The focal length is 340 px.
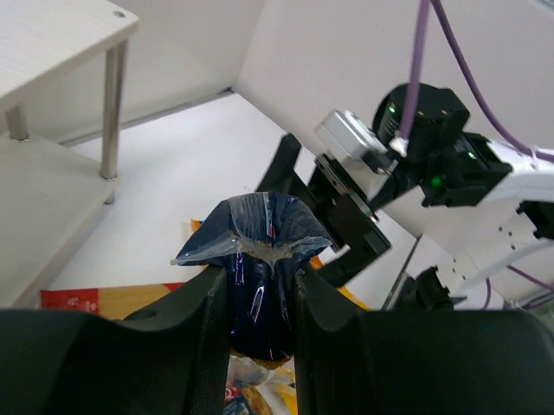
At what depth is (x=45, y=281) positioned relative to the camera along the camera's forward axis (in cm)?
51.9

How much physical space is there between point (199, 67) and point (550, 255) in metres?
1.001

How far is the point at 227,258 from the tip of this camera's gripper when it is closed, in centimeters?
3.4

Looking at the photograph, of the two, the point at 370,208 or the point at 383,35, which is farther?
the point at 383,35

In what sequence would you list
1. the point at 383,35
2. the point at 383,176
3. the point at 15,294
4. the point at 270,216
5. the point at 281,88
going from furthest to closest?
the point at 281,88
the point at 383,35
the point at 15,294
the point at 383,176
the point at 270,216

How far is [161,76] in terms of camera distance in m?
0.805

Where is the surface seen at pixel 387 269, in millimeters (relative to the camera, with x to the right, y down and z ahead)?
(268, 143, 825)

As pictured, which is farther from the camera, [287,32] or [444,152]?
[287,32]

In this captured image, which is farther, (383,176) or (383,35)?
(383,35)

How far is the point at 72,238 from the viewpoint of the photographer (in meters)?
0.512

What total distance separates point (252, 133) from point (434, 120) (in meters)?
0.733

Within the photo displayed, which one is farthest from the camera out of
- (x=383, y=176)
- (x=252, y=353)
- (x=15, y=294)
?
(x=15, y=294)

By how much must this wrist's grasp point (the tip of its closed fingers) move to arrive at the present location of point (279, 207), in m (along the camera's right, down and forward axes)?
(0.007, -0.018, -0.016)

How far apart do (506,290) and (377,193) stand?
83.1 cm

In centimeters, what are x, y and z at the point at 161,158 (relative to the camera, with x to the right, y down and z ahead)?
(-26.5, -11.9, 77.7)

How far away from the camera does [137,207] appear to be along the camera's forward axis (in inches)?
26.28

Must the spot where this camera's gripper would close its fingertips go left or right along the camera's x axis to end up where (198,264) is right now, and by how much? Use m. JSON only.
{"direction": "left", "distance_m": 0.021}

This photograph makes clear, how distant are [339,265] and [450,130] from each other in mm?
158

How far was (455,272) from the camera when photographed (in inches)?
24.43

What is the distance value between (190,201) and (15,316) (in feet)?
2.331

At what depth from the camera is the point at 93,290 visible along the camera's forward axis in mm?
514

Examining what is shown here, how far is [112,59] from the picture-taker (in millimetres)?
430

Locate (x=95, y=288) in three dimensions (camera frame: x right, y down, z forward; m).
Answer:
(-0.278, 0.119, 0.517)

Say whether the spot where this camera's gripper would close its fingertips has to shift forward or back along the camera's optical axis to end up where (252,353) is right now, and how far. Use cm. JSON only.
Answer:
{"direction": "back", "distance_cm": 4.1}

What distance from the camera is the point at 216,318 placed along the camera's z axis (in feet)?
0.303

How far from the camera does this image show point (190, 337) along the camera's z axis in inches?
2.64

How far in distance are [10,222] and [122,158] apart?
28.3 cm
